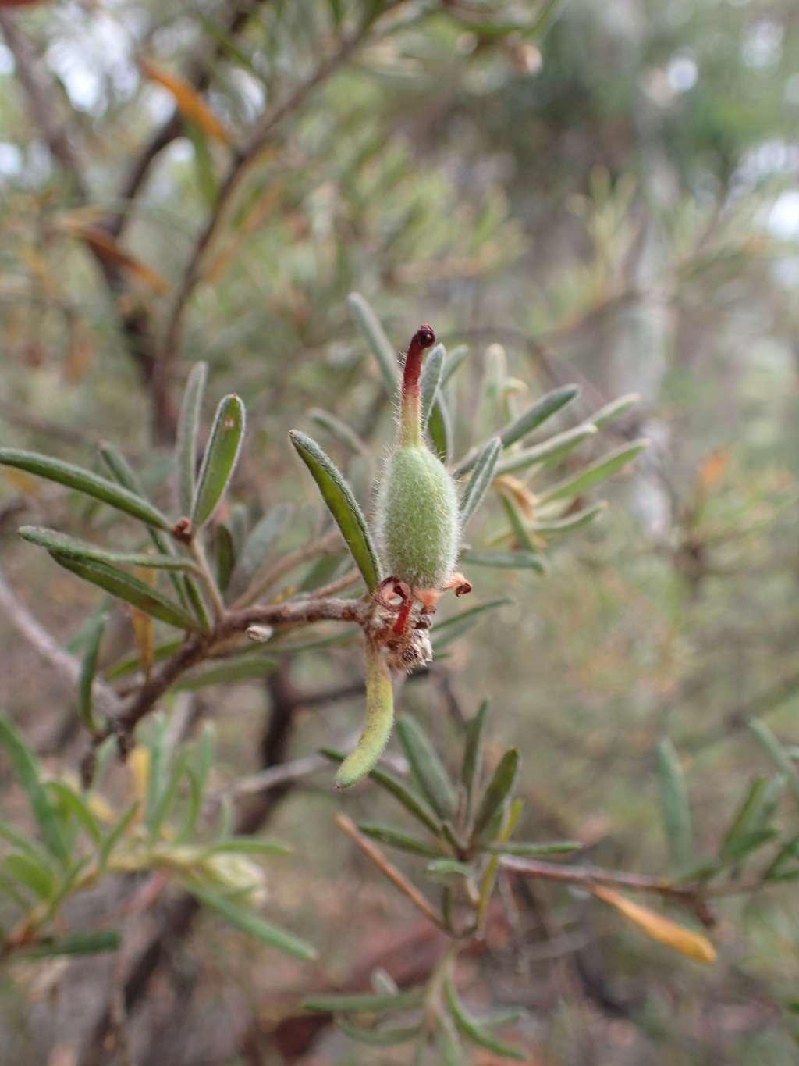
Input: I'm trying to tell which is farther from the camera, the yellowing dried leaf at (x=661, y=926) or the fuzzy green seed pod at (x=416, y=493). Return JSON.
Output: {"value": "yellowing dried leaf"}
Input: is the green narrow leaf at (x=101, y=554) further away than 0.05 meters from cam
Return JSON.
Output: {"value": true}
